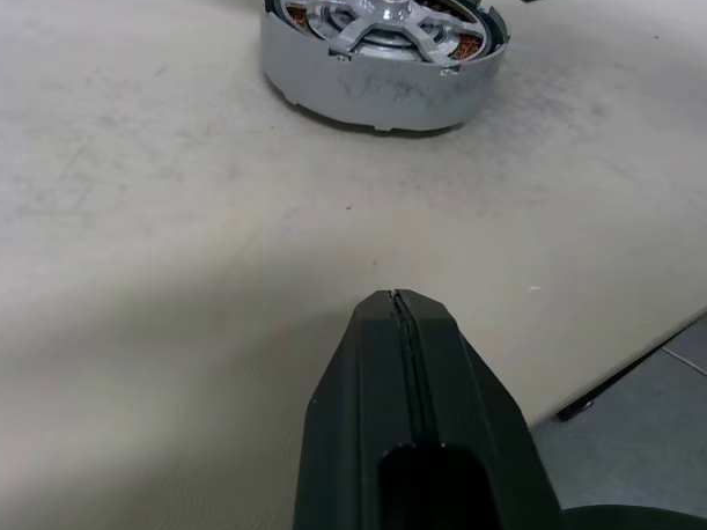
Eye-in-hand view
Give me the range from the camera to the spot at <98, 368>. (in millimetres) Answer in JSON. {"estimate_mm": 97}
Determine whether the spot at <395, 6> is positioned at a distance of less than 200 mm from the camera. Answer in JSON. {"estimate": true}
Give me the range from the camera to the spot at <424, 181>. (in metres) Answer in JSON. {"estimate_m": 0.153}
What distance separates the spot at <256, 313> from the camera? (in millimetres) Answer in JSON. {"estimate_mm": 111}
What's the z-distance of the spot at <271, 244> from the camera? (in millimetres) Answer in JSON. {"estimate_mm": 126}
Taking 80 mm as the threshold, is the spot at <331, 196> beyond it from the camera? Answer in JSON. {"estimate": true}
